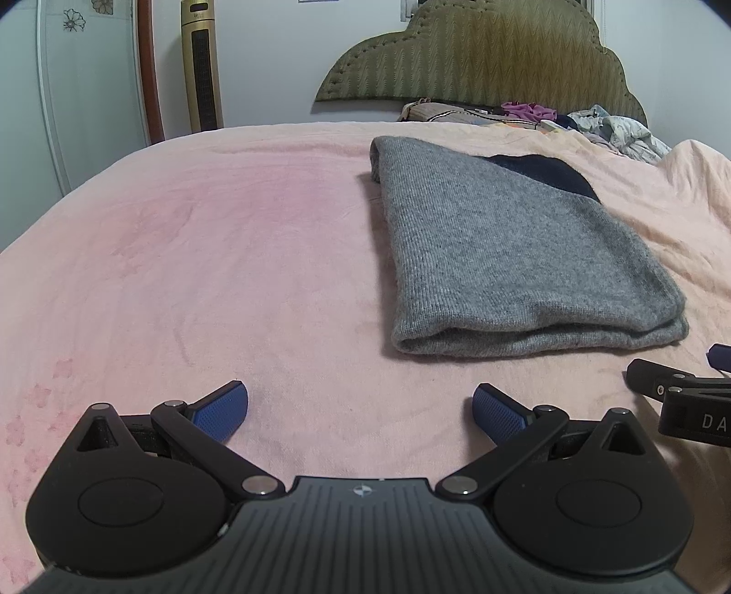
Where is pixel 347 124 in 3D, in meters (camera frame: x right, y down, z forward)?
(-0.033, -0.374, 0.627)

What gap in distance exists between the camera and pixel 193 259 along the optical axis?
0.23m

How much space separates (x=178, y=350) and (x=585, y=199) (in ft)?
1.03

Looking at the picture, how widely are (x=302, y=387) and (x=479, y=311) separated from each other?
0.09 metres

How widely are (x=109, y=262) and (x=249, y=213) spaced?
0.450ft

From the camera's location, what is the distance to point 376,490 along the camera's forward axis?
60mm

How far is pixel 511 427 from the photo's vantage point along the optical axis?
0.343 feet

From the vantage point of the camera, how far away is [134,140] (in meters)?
1.07

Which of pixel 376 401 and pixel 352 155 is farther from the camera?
pixel 352 155

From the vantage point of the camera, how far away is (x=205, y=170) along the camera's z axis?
0.41m

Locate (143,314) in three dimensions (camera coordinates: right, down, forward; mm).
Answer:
(-140, 4, 185)

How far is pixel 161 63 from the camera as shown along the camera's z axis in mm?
1007

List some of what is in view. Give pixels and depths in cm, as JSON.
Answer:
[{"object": "grey knit garment", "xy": [512, 256], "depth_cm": 20.0}, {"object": "pink bed cover", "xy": [206, 256], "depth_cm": 23.8}]

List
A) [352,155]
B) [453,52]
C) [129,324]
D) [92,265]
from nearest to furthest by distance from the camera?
[129,324]
[92,265]
[352,155]
[453,52]

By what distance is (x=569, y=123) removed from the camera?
120.3cm

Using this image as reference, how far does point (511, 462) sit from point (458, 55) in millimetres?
1662

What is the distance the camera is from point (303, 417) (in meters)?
0.14

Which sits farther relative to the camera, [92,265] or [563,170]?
[563,170]
